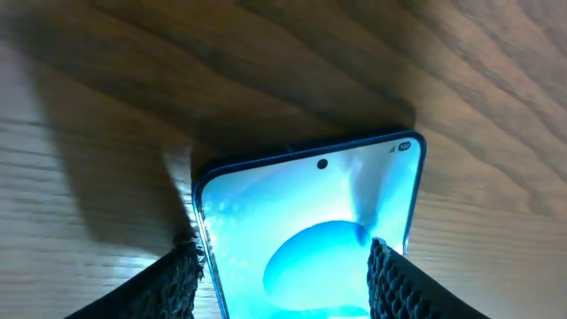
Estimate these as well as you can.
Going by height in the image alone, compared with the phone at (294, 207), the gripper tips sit lower.
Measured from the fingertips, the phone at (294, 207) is 2.0 centimeters away.
